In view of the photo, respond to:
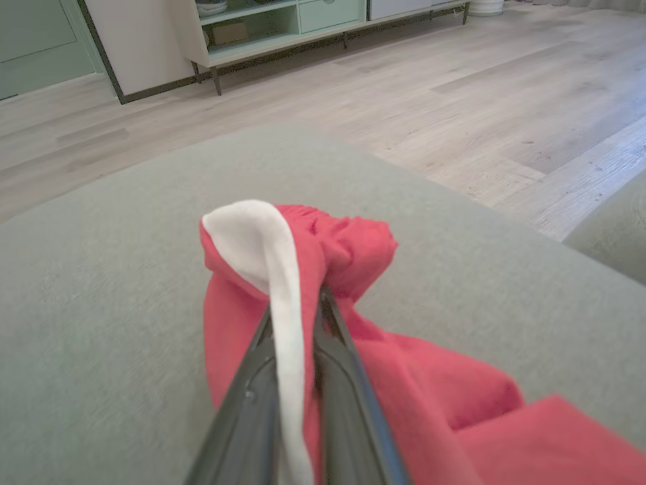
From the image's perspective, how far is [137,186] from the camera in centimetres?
38.1

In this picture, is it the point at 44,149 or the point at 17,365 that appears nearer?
the point at 17,365

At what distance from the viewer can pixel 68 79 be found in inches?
89.11

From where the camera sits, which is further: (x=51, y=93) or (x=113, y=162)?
(x=51, y=93)

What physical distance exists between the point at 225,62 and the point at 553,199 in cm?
157.1

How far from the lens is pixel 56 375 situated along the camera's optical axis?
0.636 feet

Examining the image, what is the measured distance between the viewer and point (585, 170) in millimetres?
1013

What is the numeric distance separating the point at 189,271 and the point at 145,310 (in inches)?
1.69

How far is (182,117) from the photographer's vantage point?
161.1 centimetres

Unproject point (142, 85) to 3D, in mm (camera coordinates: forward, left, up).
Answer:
(1813, 997, 869)

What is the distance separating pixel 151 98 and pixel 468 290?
2152mm

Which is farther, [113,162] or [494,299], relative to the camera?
[113,162]

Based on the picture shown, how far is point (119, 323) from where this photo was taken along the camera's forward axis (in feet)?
0.719

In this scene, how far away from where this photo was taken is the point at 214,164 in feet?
1.330

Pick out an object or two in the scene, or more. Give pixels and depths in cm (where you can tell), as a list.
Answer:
- red garment (351,250)
- grey cushion (68,302): 24.1 cm

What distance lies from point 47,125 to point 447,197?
2257mm

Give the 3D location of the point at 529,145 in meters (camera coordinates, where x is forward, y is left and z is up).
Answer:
(1.145, -0.671, 0.315)

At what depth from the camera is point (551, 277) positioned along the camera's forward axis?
0.777ft
